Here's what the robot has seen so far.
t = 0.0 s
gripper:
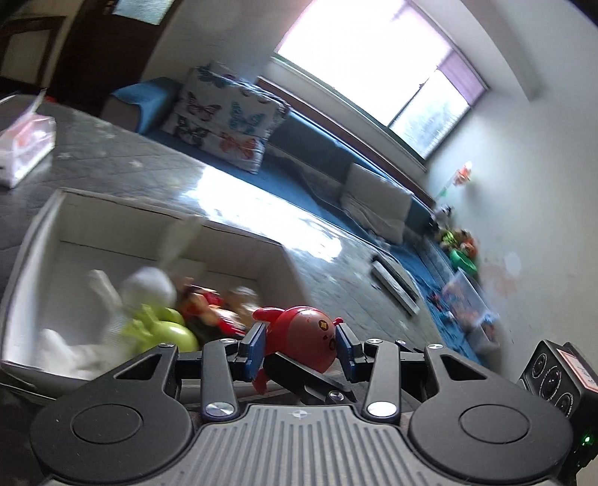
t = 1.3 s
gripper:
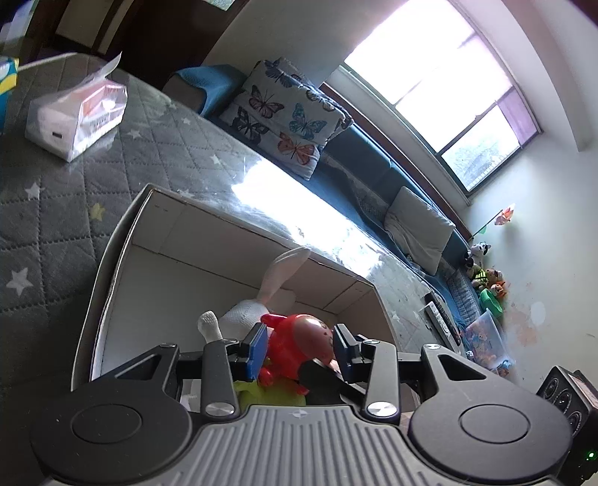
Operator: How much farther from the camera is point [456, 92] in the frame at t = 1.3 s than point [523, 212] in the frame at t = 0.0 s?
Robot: 37.9 cm
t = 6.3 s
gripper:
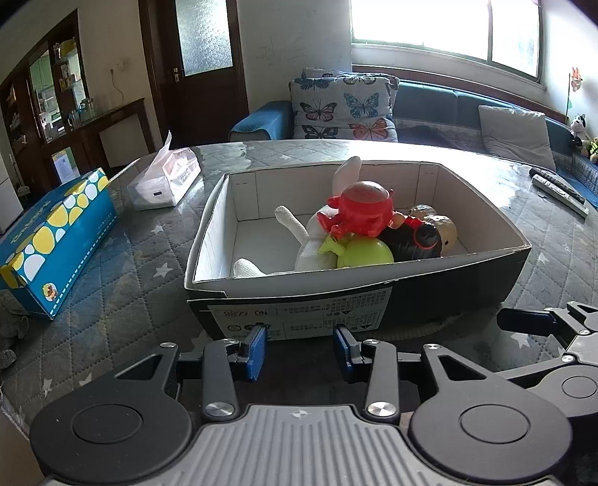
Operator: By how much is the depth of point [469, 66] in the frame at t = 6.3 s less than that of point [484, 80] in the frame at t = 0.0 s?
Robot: 42.8 cm
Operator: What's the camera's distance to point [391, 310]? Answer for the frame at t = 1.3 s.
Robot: 49.1 cm
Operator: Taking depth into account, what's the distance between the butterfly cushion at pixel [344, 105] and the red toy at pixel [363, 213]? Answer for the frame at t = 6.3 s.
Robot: 148.6 cm
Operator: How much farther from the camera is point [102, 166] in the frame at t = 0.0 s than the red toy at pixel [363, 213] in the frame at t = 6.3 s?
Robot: 12.3 cm
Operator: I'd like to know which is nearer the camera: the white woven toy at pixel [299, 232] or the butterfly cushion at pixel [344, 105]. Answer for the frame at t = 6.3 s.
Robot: the white woven toy
